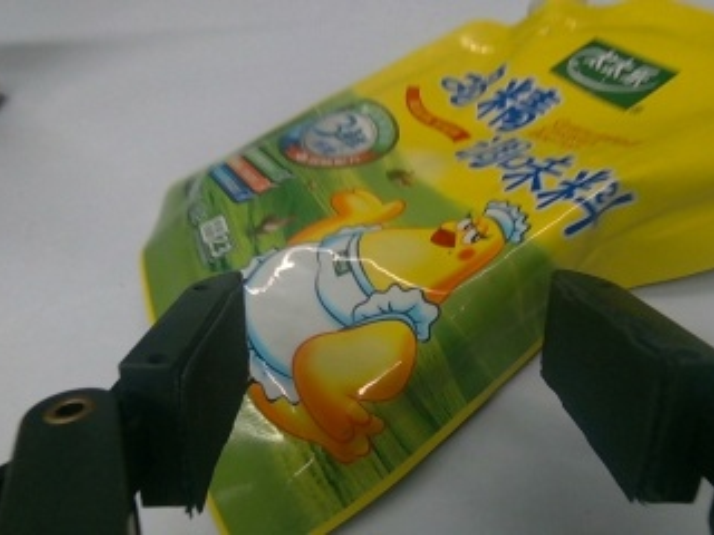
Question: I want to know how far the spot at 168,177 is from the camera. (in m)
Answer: 0.213 meters

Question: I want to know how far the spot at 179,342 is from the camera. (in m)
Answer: 0.070 meters

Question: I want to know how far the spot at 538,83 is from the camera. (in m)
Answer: 0.159 meters

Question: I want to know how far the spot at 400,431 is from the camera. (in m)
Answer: 0.109 meters

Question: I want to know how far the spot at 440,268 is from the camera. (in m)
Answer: 0.115 meters

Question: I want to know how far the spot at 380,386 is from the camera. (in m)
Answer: 0.107 meters

